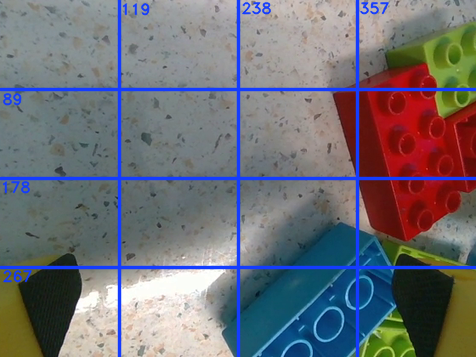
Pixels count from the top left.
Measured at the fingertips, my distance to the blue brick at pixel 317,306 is 0.044 m.
